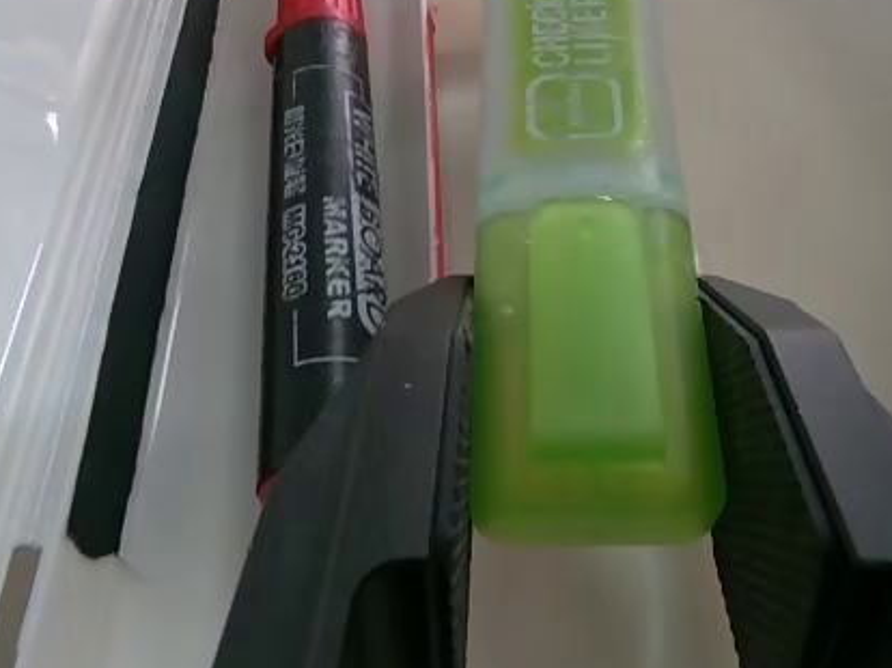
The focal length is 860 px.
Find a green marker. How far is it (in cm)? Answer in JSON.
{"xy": [595, 432], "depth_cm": 7.9}
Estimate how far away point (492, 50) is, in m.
0.112
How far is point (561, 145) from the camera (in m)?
0.100
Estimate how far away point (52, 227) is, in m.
0.123
